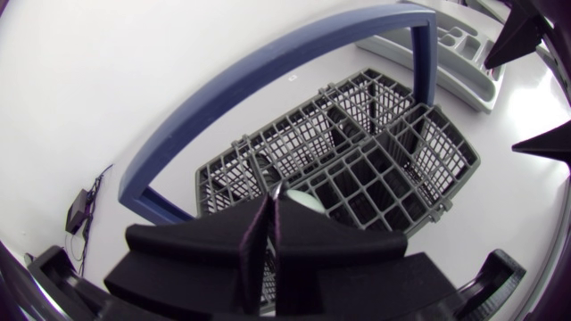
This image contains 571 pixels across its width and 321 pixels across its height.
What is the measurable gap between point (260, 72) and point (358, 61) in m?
0.391

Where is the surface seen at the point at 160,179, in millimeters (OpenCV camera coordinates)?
(-272, 80, 410)

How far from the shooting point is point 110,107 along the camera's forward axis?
19.37 inches

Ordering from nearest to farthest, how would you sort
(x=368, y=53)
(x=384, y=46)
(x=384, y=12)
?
(x=384, y=12)
(x=384, y=46)
(x=368, y=53)

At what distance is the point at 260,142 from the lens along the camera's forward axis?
193 mm

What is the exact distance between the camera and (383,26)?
6.3 cm

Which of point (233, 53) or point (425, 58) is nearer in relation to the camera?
point (425, 58)

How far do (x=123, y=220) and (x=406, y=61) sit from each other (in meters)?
0.739

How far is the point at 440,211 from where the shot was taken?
0.094m

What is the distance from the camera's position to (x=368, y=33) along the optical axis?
6.4 centimetres

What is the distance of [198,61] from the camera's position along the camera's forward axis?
56.5cm

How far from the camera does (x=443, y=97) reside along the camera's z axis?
25.2 centimetres

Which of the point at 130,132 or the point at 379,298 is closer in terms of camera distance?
the point at 379,298

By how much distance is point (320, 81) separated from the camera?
38.4cm

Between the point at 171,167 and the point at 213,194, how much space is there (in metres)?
0.312

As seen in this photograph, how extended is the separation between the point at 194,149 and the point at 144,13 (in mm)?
424

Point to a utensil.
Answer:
(301, 198)

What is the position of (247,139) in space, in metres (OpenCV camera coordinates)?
(-0.028, -0.005, 0.188)
